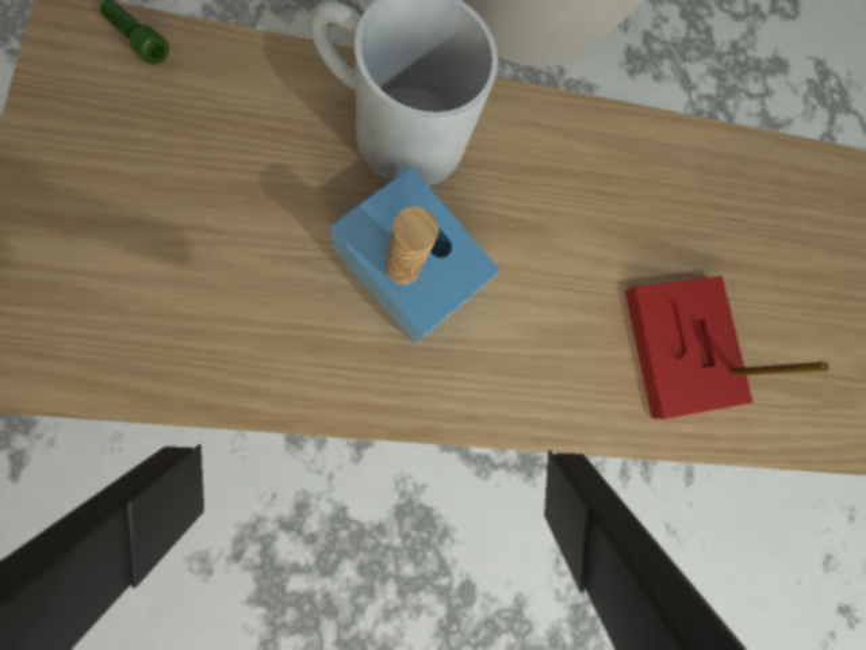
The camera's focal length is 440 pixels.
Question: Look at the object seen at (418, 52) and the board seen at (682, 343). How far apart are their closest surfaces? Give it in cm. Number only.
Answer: 14.5

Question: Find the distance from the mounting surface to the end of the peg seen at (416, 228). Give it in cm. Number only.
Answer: 6.0

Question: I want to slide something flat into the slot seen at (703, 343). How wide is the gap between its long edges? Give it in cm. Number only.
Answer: 1.0

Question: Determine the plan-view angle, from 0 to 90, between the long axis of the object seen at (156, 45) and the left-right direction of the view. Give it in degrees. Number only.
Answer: 41

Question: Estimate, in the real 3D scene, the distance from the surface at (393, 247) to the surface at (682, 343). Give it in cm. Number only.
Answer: 21.7

